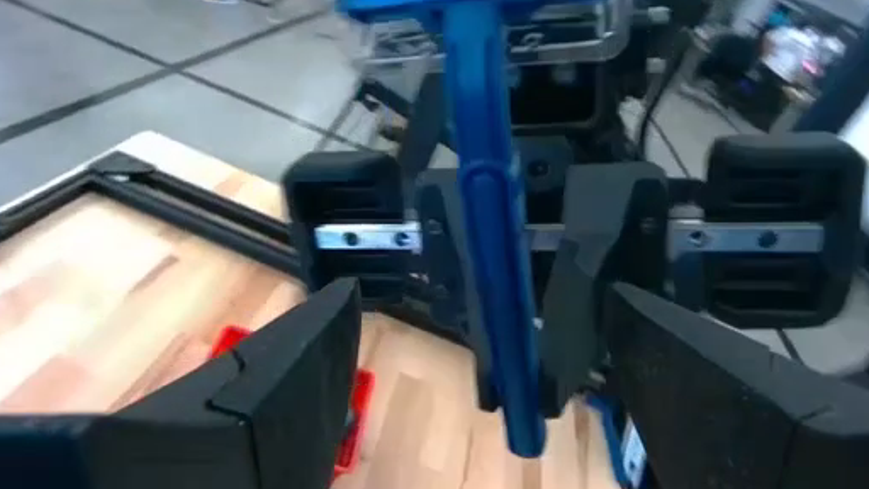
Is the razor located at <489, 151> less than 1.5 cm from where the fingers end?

No

